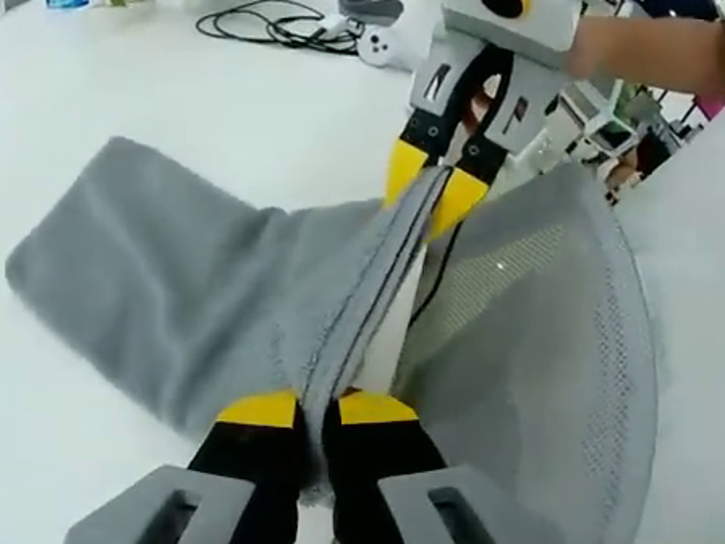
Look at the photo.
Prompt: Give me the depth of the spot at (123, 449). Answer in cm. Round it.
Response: 17

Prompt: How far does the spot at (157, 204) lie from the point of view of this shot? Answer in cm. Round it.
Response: 26

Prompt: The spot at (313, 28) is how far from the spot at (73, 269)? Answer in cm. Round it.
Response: 58

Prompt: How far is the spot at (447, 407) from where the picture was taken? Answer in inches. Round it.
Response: 10

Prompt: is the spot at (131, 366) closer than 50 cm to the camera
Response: Yes.

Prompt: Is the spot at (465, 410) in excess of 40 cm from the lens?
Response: No.

